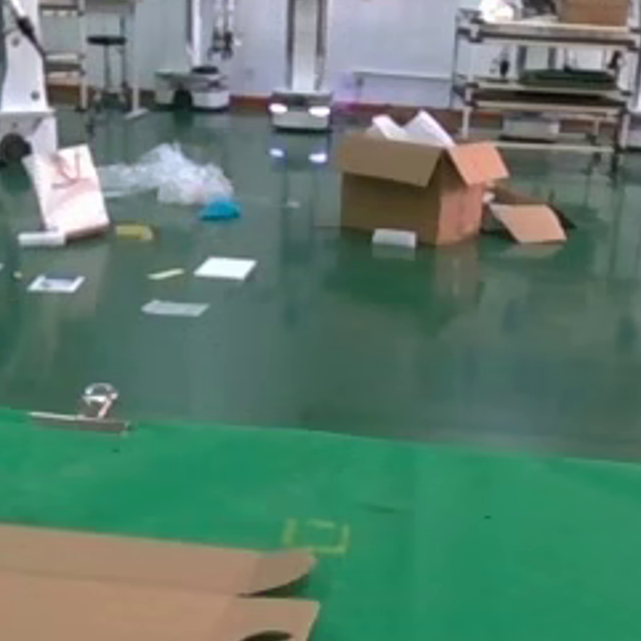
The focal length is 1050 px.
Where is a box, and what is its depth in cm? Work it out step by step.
Pixel: (591, 3)
Edges: (559, 3), (629, 3)
Span in the image = 629 − 559 = 70 px
Actual span ≈ 35.6 cm
Distance from the camera = focal length × actual span ÷ span in the image = 1050 × 35.6 ÷ 70 = 534.0 cm
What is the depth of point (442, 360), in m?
2.95
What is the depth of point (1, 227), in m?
3.82
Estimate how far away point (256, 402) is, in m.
2.58
